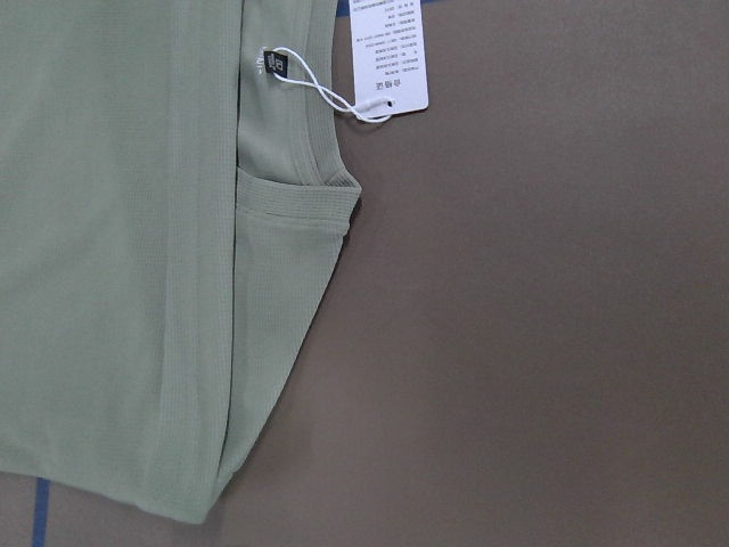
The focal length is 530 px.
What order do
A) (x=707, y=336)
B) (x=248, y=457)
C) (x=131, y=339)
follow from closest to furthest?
(x=707, y=336)
(x=248, y=457)
(x=131, y=339)

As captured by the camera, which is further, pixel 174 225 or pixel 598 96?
pixel 174 225

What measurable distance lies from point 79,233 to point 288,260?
144 millimetres

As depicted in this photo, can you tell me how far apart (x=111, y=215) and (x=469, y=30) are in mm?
237

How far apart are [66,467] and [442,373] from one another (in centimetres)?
23.5

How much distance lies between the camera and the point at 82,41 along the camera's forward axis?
13.53 inches

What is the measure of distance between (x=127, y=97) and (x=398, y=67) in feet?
0.56

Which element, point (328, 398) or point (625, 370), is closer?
point (625, 370)

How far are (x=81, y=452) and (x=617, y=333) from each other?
306mm

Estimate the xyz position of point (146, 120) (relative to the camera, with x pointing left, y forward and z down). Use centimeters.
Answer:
(13.5, 32.4, -9.3)

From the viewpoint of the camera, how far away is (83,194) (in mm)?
332

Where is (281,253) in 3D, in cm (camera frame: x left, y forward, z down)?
(4.6, 29.2, -1.0)

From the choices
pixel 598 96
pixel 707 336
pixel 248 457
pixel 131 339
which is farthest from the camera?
pixel 131 339

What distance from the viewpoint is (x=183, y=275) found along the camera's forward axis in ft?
1.00

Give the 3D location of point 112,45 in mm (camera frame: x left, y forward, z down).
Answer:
(163, 337, -145)

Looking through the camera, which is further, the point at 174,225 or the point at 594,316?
the point at 174,225

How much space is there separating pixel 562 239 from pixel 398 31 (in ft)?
0.47

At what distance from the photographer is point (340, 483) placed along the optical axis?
0.899 feet

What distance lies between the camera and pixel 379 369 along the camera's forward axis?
274 mm

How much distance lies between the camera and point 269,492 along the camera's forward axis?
0.28 meters

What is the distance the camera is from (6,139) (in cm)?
35.3

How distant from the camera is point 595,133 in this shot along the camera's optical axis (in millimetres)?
257

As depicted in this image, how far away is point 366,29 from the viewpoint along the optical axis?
0.29 meters
